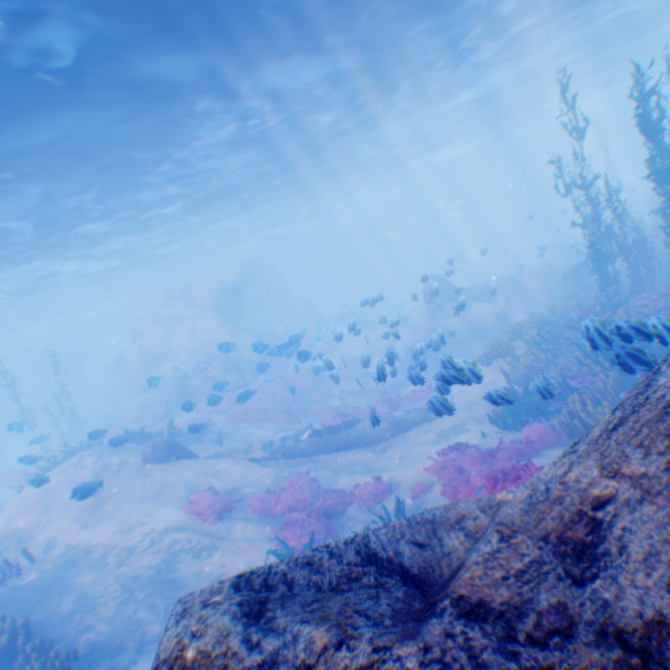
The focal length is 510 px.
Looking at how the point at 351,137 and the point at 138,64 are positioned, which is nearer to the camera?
the point at 138,64

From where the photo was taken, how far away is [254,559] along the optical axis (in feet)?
39.1

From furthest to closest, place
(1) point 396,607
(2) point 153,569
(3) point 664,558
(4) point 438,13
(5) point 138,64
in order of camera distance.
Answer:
1. (4) point 438,13
2. (5) point 138,64
3. (2) point 153,569
4. (1) point 396,607
5. (3) point 664,558

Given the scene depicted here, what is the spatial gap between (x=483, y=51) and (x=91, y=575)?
26.1 meters

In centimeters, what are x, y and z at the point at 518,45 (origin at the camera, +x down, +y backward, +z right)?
(-1415, -2545, 905)

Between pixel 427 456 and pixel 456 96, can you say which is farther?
pixel 456 96

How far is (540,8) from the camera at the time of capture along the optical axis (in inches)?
855

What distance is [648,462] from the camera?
10.4 feet

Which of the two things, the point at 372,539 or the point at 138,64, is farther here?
the point at 138,64

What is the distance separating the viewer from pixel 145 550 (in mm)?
13169

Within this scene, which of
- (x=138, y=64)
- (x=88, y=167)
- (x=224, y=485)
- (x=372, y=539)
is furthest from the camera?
(x=88, y=167)

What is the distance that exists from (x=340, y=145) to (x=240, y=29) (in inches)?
679

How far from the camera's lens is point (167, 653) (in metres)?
3.07

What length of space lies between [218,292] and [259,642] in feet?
113

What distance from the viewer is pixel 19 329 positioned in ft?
178

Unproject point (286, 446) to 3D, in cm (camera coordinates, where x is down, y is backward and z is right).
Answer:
(387, -1724, -163)

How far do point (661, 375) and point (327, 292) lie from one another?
62.9 m

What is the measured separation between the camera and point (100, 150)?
727 inches

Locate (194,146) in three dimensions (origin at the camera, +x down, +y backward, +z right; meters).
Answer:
(-7.78, -21.78, -5.82)

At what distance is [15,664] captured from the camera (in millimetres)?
10307

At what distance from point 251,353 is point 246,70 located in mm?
17815

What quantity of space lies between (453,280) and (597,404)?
33.1 metres

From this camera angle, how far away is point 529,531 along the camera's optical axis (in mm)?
3332
